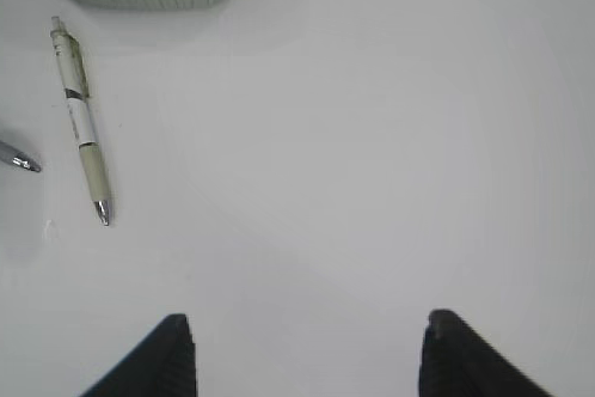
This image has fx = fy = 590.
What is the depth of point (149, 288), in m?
0.39
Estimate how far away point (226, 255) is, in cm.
40.0
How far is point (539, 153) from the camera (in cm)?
43.7
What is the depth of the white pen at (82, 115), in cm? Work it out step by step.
True size ≈ 14.8 cm
Opposite edges: (60, 20), (108, 225)
Apparent size = √((108 − 60)² + (225 − 20)²) = 211 px
Distance = focal length × true size / apparent size = 590 × 14.8 / 211 = 41.4 cm
